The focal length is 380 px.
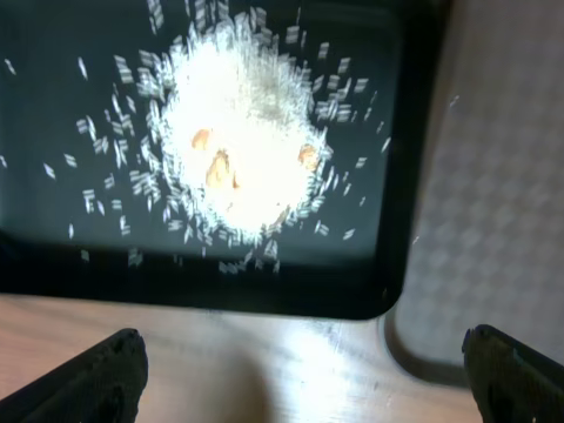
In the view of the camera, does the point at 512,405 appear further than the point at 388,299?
No

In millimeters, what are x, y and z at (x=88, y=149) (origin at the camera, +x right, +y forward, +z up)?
(-120, 244, 39)

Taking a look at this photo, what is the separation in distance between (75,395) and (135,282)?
0.595 ft

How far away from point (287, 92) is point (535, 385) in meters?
0.198

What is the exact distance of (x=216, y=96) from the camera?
23.0 cm

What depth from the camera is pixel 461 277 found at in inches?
9.91

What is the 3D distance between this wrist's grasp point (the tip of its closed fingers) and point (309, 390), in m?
0.204

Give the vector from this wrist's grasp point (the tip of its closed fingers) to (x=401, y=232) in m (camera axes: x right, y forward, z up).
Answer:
(0.068, 0.132, 0.021)

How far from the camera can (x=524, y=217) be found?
0.241 metres

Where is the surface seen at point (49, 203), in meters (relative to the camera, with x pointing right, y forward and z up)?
(-0.149, 0.253, 0.005)

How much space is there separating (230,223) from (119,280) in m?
0.079

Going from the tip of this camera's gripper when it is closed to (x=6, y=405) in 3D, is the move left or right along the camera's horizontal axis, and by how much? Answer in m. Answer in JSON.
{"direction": "left", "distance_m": 0.048}

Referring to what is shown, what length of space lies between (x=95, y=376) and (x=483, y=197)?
9.29 inches

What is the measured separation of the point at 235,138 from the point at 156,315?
0.135 metres

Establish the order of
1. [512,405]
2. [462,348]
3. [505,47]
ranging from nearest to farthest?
1. [512,405]
2. [505,47]
3. [462,348]

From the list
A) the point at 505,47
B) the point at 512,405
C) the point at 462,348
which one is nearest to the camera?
the point at 512,405

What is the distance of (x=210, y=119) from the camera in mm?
232

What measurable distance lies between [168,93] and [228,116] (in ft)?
0.129

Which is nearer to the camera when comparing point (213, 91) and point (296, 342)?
point (213, 91)

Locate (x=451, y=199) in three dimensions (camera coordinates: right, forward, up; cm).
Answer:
(11.0, 24.1, 0.8)

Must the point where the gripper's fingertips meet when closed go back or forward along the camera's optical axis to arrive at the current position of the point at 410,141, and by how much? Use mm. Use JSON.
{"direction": "forward", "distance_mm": 118}

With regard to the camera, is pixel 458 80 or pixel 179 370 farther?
pixel 179 370

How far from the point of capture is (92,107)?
238 millimetres

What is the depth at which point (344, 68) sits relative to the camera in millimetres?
227

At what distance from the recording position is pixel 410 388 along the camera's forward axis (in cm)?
27.1

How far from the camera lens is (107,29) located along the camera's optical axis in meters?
0.229

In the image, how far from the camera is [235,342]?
270 mm
